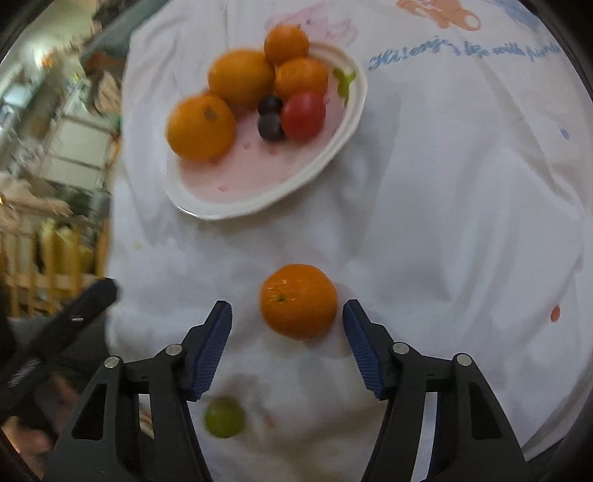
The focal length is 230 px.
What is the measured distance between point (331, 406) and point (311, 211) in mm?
123

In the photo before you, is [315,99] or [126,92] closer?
[315,99]

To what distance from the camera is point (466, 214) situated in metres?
0.10

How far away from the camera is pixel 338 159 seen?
0.468 ft

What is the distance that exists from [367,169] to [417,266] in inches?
2.61

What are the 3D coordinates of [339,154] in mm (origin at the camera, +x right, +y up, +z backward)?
(35, 62, -143)

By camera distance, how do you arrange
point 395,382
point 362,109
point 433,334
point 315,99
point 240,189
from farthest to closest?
point 240,189 → point 315,99 → point 362,109 → point 433,334 → point 395,382

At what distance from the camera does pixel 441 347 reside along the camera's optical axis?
90 mm

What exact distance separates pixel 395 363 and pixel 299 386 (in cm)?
7.5

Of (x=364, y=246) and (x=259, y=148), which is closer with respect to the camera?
(x=364, y=246)

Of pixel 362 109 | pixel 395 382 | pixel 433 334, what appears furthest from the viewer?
pixel 362 109

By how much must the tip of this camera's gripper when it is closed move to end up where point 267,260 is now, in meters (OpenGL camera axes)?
(-0.015, 0.027, -0.028)

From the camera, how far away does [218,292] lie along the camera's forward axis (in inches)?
6.70

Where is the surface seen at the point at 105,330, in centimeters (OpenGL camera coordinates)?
(-23.5, -10.8, -21.1)

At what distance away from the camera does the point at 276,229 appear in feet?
0.52

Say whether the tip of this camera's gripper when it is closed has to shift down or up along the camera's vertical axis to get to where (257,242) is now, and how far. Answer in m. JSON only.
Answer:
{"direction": "up", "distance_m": 0.039}

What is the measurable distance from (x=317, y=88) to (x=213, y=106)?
0.276 feet

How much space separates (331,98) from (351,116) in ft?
0.16

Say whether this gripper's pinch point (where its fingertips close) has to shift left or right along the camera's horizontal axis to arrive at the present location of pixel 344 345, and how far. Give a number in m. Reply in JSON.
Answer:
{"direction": "right", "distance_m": 0.031}

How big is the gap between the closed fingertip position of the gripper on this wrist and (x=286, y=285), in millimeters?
24

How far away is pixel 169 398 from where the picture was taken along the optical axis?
0.05 m

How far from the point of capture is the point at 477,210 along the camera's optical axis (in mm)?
92

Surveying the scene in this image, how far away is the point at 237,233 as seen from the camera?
0.561 feet

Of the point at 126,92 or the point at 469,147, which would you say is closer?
the point at 469,147

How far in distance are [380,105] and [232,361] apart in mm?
212

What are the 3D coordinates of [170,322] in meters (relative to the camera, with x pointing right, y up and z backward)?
(-0.108, -0.069, -0.183)

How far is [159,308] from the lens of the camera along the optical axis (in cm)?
19.3
